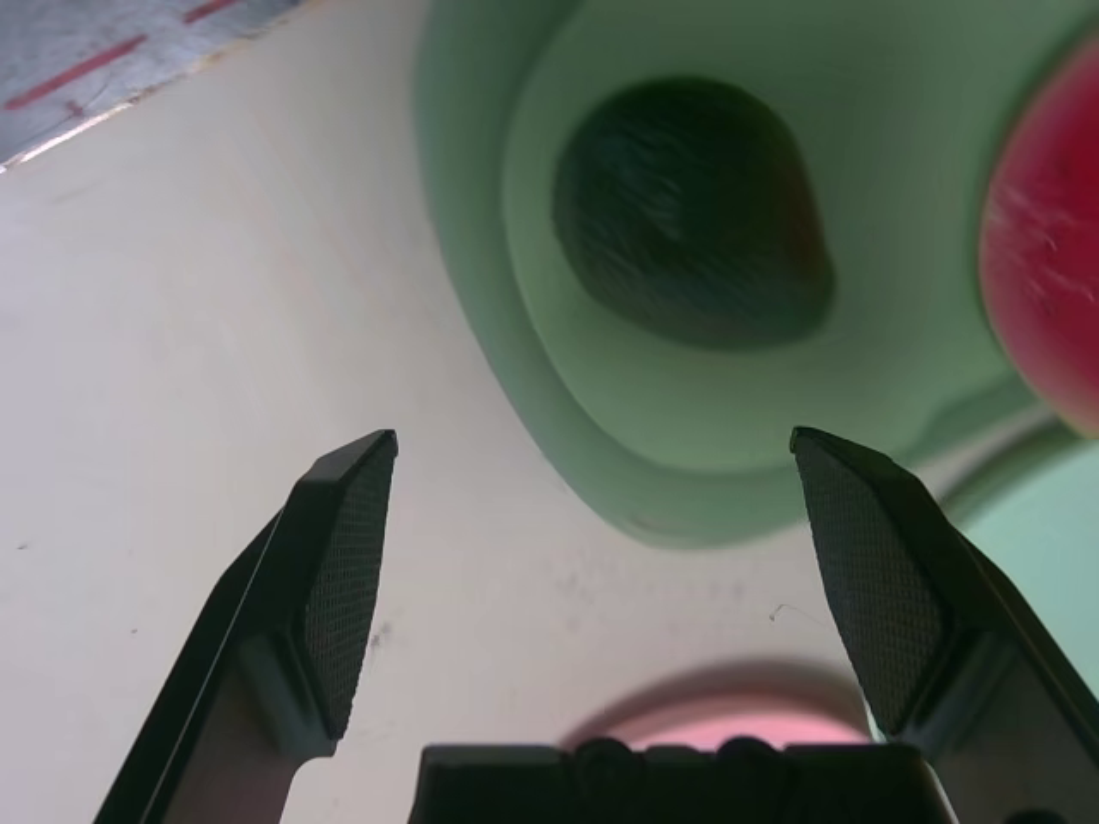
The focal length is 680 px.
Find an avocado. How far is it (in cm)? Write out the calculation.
Pixel: (687, 213)
Edges: (647, 81), (722, 349)
Span in pixels = √((722 − 647)² + (349 − 81)²) = 278 px
True span ≈ 8.2 cm
Depth = focal length × true span / span in pixels = 680 × 8.2 / 278 = 20.1 cm
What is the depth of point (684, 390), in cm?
21.9
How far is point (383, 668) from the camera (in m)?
0.247
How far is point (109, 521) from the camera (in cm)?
20.9
